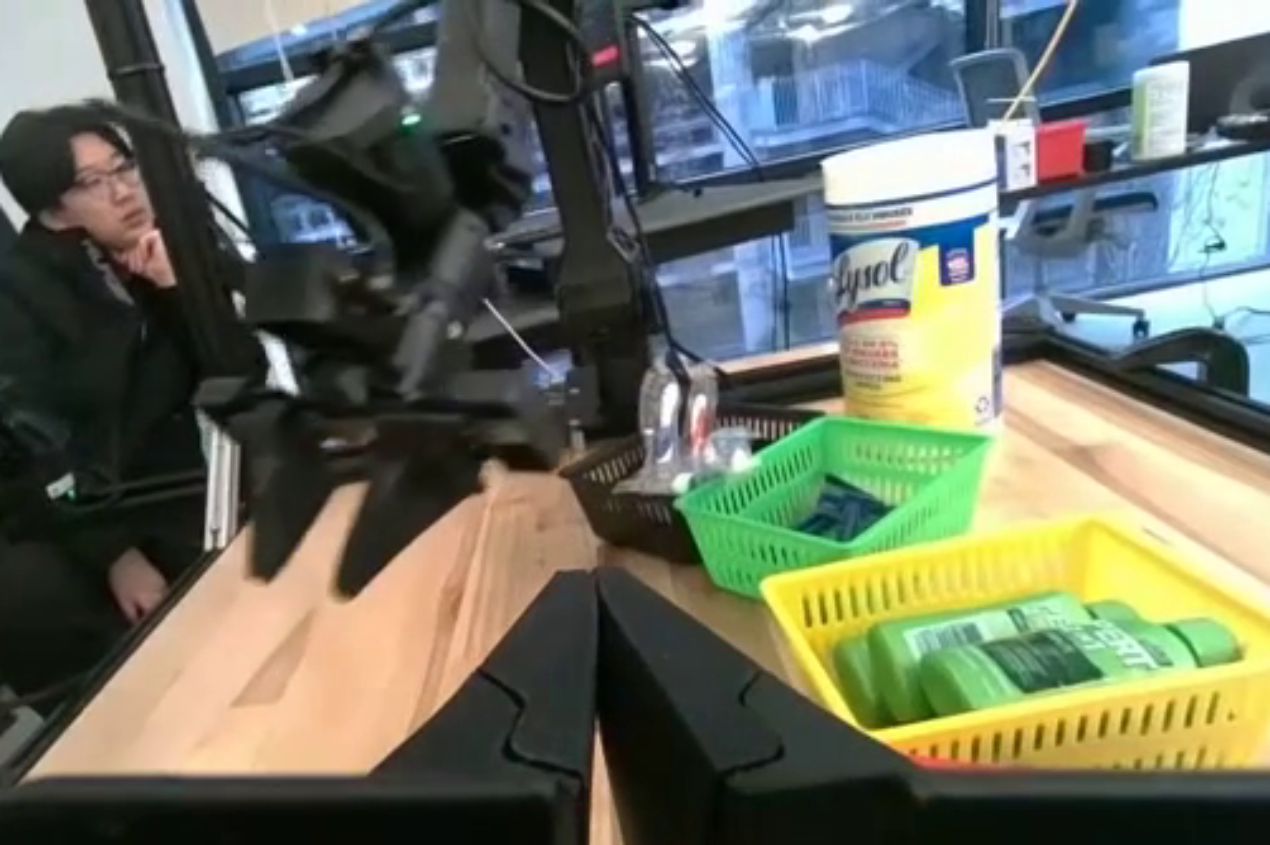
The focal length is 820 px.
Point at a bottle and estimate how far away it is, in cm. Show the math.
Location: (982, 674)
Edge pixels: (925, 685), (1226, 629)
Apparent size = √((1226 - 925)² + (685 - 629)²) = 306 px
Real size ≈ 10.5 cm
Distance from the camera = focal length · real size / apparent size = 820 · 10.5 / 306 = 28.1 cm
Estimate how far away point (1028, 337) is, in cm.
75.2
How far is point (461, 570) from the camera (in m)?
0.58
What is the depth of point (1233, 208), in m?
3.16
